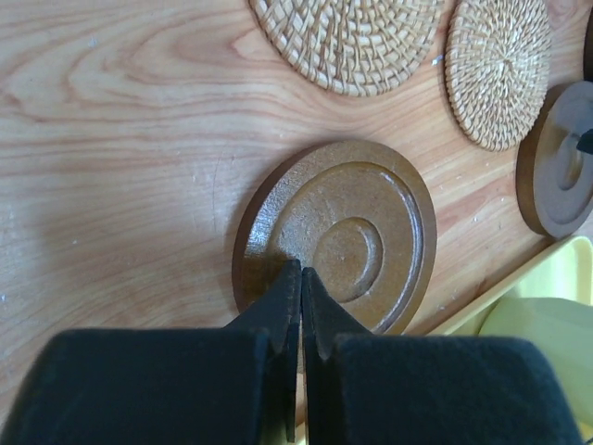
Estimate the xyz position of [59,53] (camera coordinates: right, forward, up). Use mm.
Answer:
(-72, 106, 51)

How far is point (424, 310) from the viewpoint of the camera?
0.702 feet

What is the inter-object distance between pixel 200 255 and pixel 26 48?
0.269 ft

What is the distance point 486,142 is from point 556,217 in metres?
0.102

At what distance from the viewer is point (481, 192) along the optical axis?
223 millimetres

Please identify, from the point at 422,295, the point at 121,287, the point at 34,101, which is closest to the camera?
the point at 34,101

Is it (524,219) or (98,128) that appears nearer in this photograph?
(98,128)

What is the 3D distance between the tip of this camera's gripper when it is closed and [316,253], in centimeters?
1.2

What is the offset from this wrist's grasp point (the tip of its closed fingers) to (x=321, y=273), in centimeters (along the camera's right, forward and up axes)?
(0.9, 1.0, -0.2)

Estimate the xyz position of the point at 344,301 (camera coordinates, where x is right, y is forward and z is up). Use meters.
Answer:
(0.019, 0.168, -0.035)

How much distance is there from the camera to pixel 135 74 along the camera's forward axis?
0.382ft

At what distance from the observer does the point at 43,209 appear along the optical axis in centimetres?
11.0

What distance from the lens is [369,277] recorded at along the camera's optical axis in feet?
0.569

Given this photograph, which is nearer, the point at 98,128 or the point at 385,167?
the point at 98,128

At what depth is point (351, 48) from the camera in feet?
0.498

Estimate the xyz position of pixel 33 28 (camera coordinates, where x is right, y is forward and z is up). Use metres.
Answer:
(-0.077, 0.102, 0.056)

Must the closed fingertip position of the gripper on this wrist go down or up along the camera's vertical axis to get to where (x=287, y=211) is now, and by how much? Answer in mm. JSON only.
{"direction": "up", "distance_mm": 24}

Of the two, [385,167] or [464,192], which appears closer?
[385,167]

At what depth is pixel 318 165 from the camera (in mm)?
148

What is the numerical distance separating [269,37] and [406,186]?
0.090 meters

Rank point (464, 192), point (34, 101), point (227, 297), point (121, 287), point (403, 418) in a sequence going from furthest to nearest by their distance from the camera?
1. point (464, 192)
2. point (227, 297)
3. point (121, 287)
4. point (34, 101)
5. point (403, 418)

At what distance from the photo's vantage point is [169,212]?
0.130 metres

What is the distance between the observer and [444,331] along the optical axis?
212 mm

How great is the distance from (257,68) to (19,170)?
3.35 inches

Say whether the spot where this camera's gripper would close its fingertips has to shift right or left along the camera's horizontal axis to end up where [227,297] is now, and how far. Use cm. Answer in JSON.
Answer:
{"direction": "left", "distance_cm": 3.0}

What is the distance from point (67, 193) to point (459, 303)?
21.9 cm
